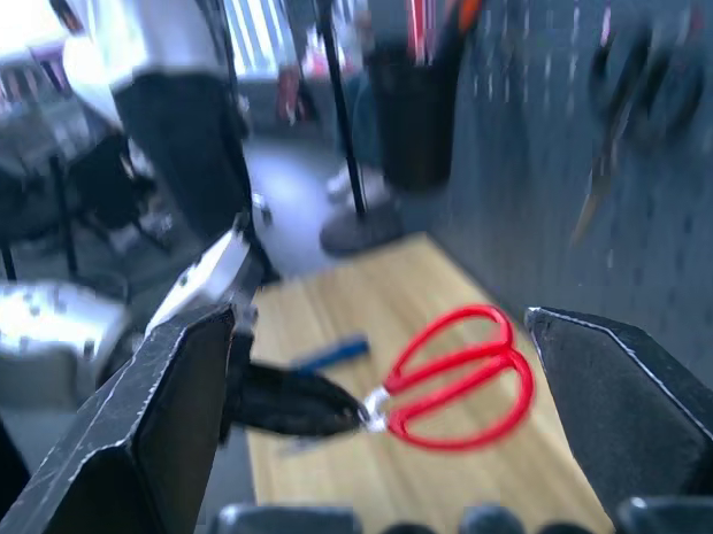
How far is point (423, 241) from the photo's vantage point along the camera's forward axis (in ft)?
1.990

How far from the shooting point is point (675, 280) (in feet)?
0.932

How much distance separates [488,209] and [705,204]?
24.2 cm

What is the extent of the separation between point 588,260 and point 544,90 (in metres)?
0.134

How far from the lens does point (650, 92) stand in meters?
0.256

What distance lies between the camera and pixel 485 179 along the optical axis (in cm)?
46.8

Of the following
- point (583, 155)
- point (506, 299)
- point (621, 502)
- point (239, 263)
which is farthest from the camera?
point (506, 299)

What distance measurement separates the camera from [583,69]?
0.982 feet

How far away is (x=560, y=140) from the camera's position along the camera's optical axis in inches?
13.48

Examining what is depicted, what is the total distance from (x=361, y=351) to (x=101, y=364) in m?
0.261

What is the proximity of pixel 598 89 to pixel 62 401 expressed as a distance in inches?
14.34

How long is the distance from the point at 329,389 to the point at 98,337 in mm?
124

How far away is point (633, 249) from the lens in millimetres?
307

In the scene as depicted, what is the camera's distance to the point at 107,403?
0.064 m

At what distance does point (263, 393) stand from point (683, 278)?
25.8cm

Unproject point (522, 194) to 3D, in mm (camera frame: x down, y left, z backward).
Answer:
(-65, -149, -410)

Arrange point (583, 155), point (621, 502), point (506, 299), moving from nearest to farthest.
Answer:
point (621, 502)
point (583, 155)
point (506, 299)

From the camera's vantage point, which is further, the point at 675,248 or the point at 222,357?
the point at 675,248

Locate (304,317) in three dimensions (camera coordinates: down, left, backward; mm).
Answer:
(58, 59, -515)

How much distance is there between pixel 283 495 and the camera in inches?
13.10

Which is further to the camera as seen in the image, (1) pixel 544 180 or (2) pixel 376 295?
(2) pixel 376 295

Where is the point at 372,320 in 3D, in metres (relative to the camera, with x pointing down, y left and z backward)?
(0.058, -0.017, -0.489)

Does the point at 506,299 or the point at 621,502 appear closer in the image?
the point at 621,502
